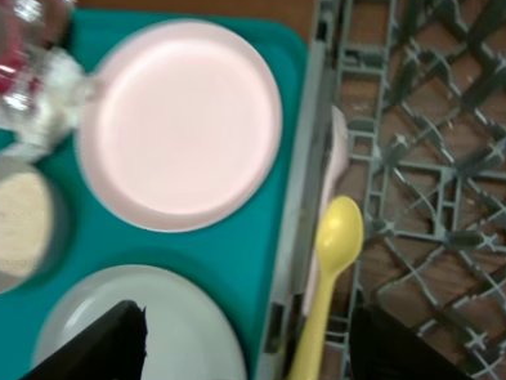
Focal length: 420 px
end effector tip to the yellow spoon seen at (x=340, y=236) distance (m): 0.20
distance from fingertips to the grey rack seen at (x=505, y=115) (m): 0.30
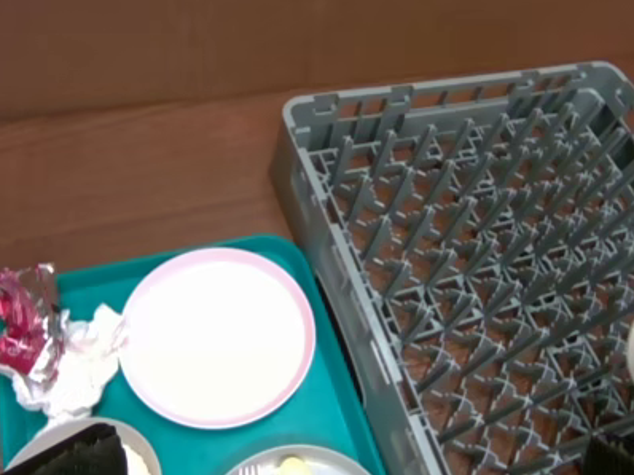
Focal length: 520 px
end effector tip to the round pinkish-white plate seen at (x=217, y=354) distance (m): 0.44
